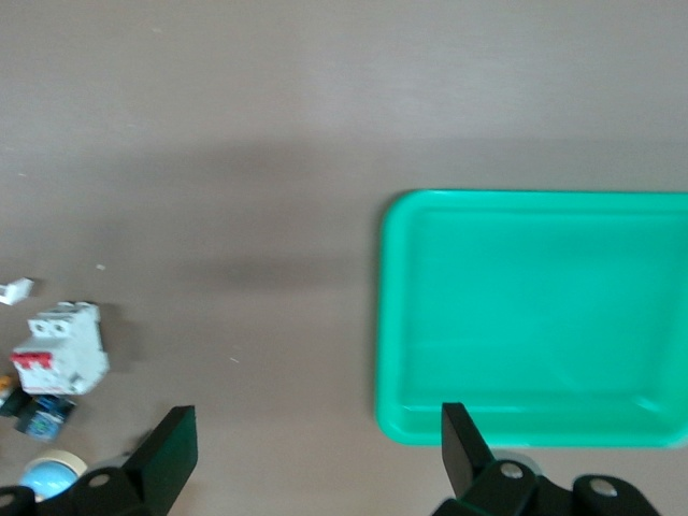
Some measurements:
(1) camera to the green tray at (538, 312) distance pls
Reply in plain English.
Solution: 16.2 in, roughly.
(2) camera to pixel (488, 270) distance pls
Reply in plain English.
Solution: 15.7 in, roughly.
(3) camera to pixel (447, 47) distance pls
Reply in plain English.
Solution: 13.5 in, roughly.
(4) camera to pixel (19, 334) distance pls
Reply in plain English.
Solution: 16.6 in, roughly.
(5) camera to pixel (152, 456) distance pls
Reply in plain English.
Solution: 4.5 in, roughly.
